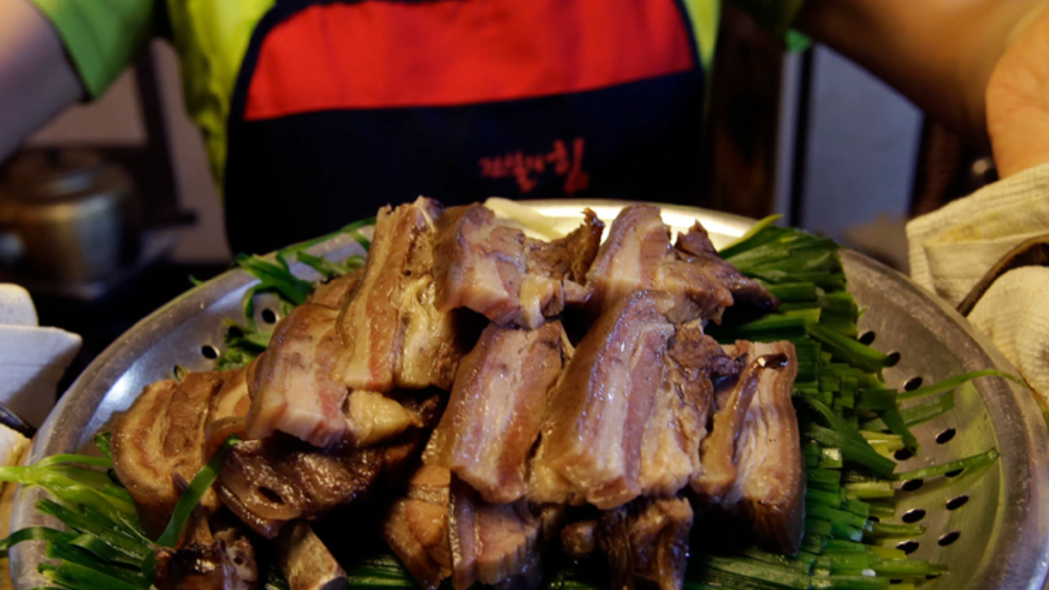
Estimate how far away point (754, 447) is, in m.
0.41
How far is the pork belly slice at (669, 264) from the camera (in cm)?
45.4
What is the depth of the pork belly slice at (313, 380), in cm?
40.3
